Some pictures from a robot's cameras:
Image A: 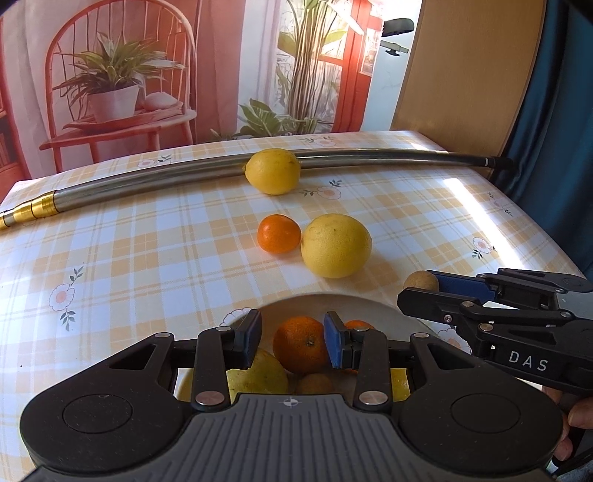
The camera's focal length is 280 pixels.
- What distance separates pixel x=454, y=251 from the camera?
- That's 29.3 cm.
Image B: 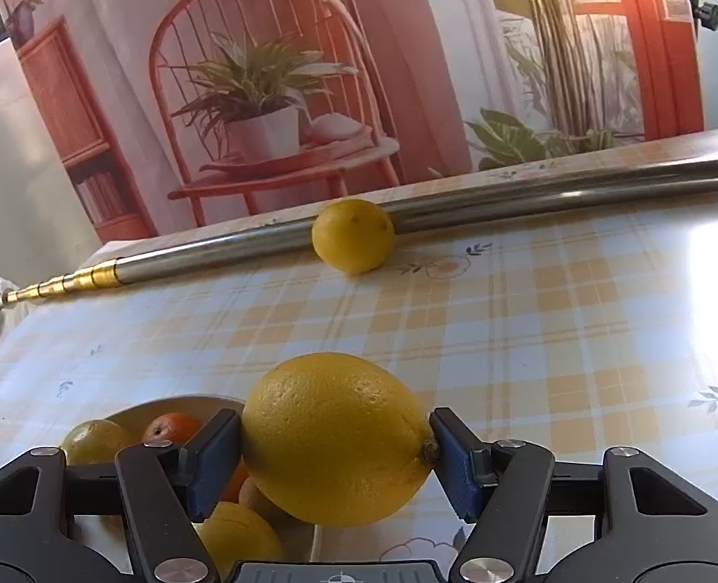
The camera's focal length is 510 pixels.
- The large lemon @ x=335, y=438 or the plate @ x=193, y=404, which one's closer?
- Closer: the large lemon
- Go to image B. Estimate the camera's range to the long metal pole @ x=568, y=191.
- Depth: 36.7 cm.
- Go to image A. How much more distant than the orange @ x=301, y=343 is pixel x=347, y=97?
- 55.7 cm.
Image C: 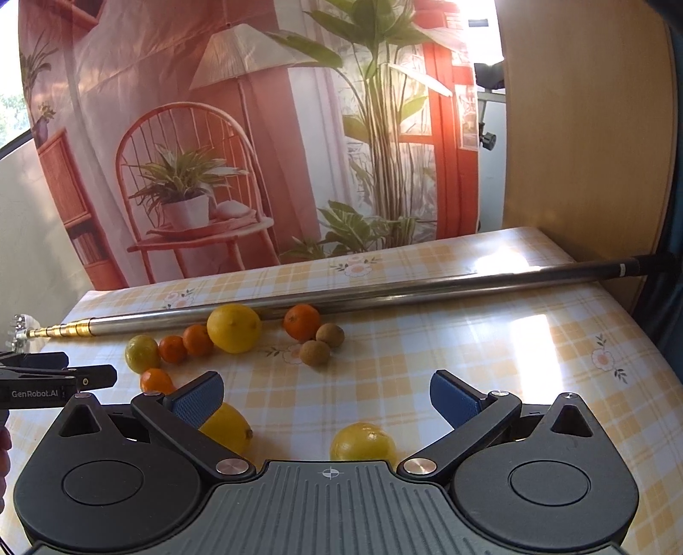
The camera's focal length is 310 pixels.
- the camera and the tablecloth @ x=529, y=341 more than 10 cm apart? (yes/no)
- Yes.
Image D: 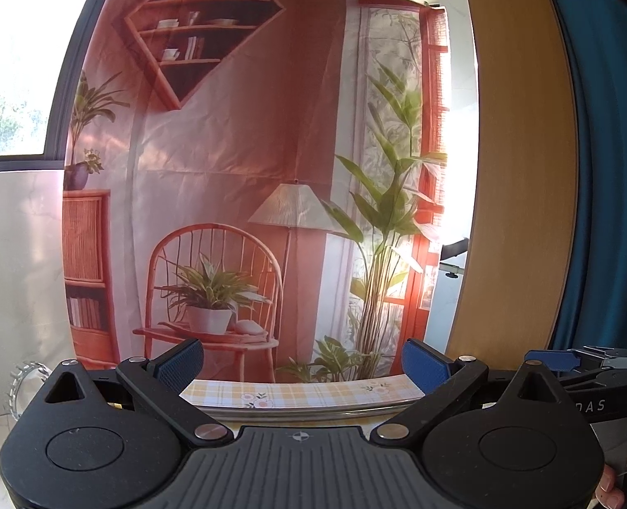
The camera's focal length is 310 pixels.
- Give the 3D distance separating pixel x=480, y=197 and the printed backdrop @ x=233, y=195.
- approx 69.7 cm
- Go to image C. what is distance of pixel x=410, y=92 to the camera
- Looks like 53.8 cm.
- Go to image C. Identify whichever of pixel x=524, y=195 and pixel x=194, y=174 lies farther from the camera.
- My answer is pixel x=194, y=174.
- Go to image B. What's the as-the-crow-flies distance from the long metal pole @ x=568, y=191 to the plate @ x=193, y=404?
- That's roughly 30.0 cm.
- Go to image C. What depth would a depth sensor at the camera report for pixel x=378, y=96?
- Estimated at 55.3 cm.
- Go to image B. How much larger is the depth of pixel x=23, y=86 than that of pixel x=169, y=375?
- Pixel x=23, y=86 sits 71.1 cm further back.
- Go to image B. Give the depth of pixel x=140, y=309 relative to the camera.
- Close to 45.9 cm.
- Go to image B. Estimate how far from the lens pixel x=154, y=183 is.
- About 97.2 cm from the camera.
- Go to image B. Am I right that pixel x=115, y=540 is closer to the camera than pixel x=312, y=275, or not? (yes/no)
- Yes.
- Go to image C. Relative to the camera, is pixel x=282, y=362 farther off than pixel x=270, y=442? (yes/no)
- Yes.
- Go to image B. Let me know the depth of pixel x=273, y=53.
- The depth is 77.1 cm.
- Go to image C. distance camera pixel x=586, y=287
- Pixel x=586, y=287 sits about 31.7 cm away.
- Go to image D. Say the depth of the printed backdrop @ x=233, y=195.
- 82.9 cm or so.
